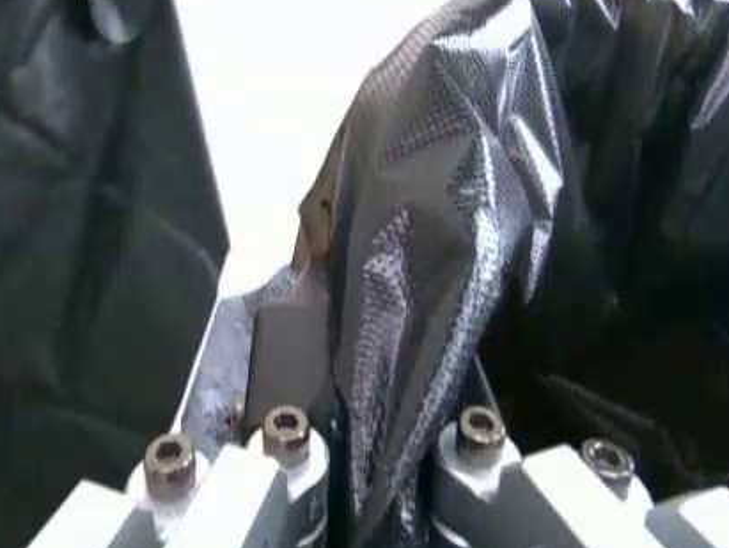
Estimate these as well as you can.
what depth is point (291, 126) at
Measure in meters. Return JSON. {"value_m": 0.575}
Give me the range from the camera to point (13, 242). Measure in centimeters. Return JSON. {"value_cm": 30.5}
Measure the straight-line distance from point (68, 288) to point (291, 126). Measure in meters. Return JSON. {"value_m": 0.277}
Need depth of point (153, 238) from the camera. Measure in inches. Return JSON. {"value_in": 15.5}
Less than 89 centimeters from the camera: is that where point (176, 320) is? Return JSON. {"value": true}
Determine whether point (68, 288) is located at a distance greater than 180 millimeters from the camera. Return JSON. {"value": true}
